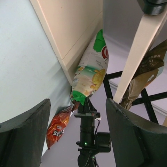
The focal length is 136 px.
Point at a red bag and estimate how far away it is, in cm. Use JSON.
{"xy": [56, 127], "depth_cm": 69.2}
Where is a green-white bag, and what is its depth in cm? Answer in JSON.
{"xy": [90, 74], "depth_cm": 46.8}
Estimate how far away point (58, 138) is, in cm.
74.8
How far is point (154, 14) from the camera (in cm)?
14.7
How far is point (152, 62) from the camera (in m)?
0.428
